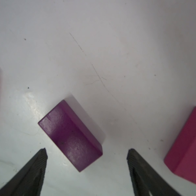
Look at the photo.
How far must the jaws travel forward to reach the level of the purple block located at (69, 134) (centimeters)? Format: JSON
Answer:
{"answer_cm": 1.0}
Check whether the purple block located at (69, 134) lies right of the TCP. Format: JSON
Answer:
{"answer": false}
